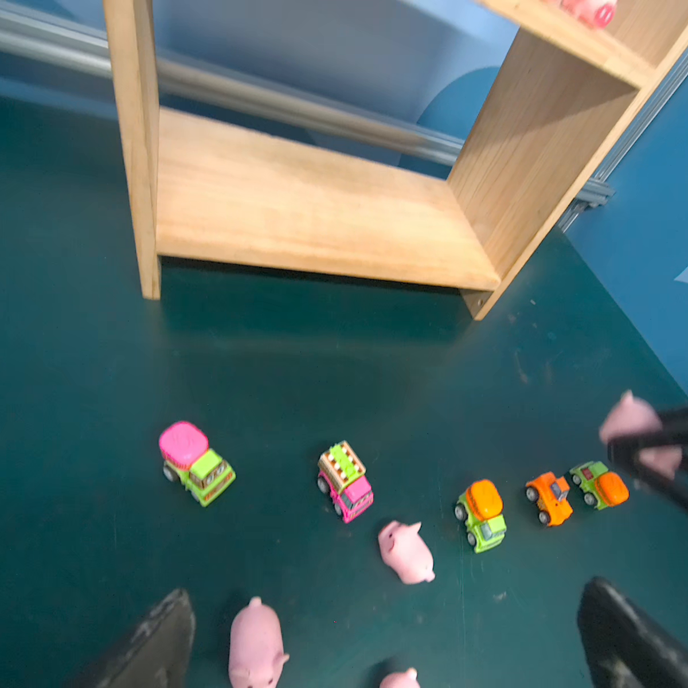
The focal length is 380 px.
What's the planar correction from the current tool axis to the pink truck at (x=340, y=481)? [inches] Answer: 1.1 in left, 4.1 in down
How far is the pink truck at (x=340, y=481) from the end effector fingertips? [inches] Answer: 7.9 in
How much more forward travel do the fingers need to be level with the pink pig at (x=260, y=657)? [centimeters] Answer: 7.0 cm
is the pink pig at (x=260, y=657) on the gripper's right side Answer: No
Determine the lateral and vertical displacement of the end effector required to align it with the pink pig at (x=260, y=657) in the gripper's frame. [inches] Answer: 2.7 in left, 5.6 in down
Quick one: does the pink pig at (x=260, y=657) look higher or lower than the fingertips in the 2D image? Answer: Lower
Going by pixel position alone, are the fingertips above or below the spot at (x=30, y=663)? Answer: Above
